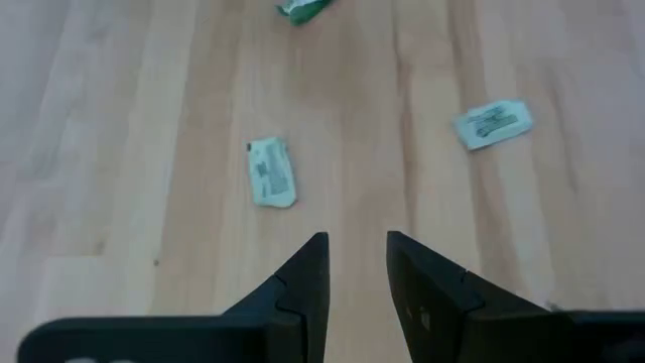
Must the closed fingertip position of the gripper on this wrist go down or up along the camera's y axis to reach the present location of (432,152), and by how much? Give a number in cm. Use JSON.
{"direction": "up", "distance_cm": 4.4}

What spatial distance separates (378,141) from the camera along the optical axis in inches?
10.06

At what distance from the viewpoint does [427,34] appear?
0.28 m

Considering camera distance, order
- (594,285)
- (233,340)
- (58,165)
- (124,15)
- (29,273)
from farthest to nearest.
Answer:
(124,15)
(58,165)
(29,273)
(594,285)
(233,340)

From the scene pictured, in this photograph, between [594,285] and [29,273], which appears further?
[29,273]

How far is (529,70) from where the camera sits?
0.859 ft

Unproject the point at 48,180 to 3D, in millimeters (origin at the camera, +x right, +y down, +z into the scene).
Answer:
(-235, -4, 275)

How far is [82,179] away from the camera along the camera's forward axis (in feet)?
0.89

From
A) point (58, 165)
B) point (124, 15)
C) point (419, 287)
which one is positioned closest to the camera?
point (419, 287)

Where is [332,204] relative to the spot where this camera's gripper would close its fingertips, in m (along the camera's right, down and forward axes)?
(-0.005, -0.005, 0.134)

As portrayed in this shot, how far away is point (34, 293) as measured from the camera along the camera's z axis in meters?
0.24

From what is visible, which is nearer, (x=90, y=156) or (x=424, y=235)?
(x=424, y=235)

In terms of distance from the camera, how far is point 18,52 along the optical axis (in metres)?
0.33

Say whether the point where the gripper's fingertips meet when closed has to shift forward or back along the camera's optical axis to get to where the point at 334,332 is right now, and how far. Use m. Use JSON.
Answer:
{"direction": "forward", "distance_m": 0.107}

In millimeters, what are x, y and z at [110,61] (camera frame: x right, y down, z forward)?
(-206, -119, 309)

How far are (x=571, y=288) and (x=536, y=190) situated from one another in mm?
68

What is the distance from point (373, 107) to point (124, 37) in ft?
0.84

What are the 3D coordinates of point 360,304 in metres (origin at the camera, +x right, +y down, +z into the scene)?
(0.024, 0.080, 0.220)

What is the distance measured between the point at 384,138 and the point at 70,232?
261mm

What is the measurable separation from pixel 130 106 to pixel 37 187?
102 millimetres

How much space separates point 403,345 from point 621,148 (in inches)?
8.31

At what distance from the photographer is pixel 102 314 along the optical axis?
9.27 inches

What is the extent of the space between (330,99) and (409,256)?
208mm

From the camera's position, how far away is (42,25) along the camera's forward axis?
0.33m

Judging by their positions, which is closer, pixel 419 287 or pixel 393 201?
pixel 419 287

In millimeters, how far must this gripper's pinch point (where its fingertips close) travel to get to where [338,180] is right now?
141

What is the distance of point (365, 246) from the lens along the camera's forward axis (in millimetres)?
232
